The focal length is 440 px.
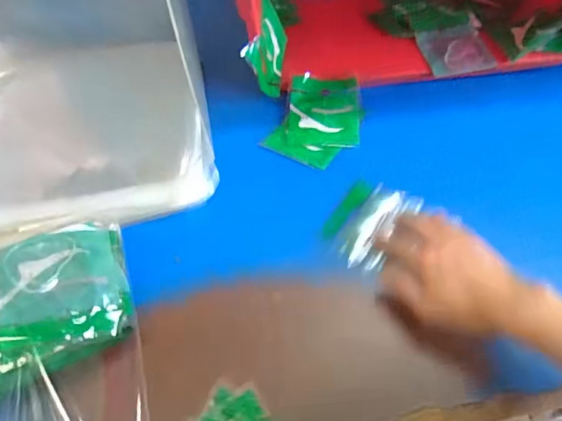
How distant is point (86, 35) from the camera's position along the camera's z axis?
714 mm

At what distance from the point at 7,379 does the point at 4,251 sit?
0.13 m

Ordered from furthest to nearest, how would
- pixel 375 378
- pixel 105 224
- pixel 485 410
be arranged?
pixel 105 224 → pixel 375 378 → pixel 485 410

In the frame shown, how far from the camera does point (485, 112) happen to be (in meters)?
0.69

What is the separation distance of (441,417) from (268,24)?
569 mm

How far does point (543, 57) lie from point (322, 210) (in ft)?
1.45

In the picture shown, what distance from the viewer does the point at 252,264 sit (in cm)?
53.5

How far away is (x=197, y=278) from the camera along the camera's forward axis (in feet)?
1.69

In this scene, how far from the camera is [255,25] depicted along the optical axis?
605 millimetres

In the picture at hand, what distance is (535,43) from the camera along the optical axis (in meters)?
0.67

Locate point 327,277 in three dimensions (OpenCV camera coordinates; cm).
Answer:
(5.2, 7.5, 49.4)

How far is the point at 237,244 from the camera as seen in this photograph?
0.55 m

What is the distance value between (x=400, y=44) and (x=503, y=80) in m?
0.18

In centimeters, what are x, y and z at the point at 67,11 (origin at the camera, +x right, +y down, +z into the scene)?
(-31.8, -29.7, 69.0)

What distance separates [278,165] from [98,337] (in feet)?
0.97

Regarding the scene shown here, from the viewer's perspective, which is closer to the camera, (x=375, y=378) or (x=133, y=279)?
(x=375, y=378)

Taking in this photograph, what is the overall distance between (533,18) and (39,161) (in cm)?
82.9

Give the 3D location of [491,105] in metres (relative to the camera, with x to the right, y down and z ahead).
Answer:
(0.335, -0.168, 0.685)

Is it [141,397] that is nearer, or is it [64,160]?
[141,397]

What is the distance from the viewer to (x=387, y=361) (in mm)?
433

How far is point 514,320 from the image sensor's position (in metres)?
0.36

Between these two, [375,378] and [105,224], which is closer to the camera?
[375,378]

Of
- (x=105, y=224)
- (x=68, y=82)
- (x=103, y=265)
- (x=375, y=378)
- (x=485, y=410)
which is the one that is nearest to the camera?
(x=485, y=410)
